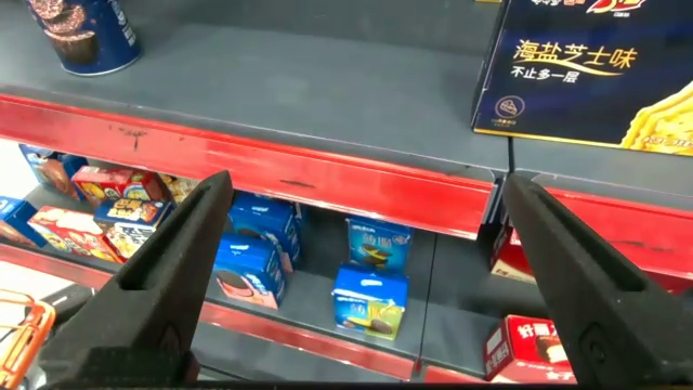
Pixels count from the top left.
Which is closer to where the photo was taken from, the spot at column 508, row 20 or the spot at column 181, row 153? the spot at column 508, row 20
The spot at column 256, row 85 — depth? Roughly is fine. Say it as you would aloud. twenty-nine centimetres
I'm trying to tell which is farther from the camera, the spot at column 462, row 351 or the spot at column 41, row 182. the spot at column 41, row 182
